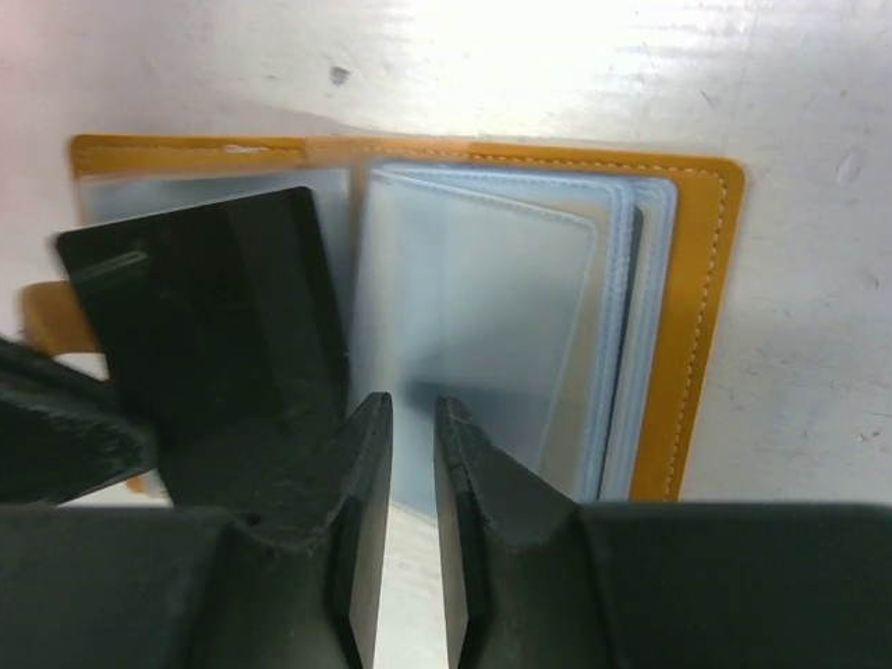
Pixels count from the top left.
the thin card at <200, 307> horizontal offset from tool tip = Left 46 millimeters
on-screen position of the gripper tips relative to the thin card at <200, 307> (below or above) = Below
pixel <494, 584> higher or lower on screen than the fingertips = Lower
